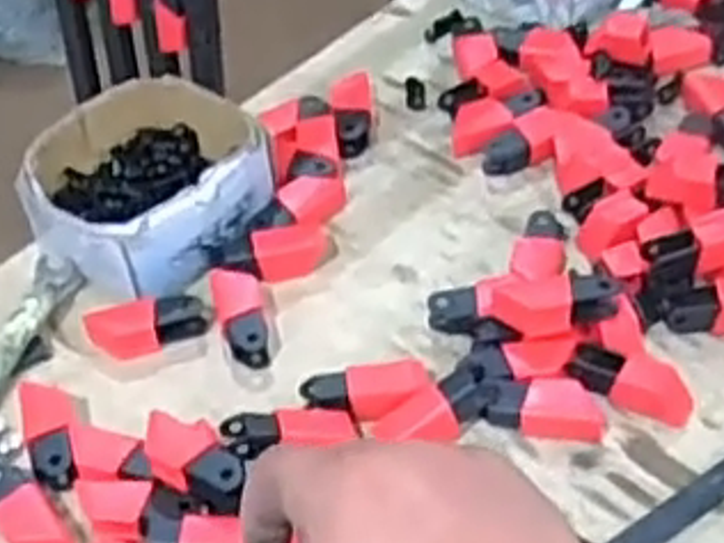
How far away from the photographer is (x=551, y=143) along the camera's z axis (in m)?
1.141

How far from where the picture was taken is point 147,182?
1117mm

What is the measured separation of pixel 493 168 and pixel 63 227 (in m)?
0.370

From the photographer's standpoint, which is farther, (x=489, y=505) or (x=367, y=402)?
(x=367, y=402)

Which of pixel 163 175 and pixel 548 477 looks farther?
pixel 163 175

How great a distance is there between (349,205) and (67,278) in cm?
23.8

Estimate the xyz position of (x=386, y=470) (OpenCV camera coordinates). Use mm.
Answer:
(8, 64, 420)

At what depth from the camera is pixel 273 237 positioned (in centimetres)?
107.0

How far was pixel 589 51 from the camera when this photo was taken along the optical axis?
123.8 centimetres

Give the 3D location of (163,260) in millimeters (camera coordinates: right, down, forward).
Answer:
(-149, -8, 1002)

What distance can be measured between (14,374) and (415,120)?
435 millimetres

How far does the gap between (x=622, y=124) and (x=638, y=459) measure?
1.189 ft

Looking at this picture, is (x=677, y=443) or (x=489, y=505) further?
(x=677, y=443)

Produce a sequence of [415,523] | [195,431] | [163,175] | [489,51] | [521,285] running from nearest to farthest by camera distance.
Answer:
[415,523] < [195,431] < [521,285] < [163,175] < [489,51]

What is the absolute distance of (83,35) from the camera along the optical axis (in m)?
1.345

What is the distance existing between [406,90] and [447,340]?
1.047 ft

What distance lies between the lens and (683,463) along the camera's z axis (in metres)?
0.922

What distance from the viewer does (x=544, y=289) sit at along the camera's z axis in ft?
3.160

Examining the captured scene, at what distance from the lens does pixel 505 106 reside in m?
1.177

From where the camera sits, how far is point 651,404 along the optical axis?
935 mm

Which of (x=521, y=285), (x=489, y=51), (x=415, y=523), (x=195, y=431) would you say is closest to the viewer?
(x=415, y=523)

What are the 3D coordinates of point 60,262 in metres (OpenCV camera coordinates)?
(-0.239, -0.007, 1.056)
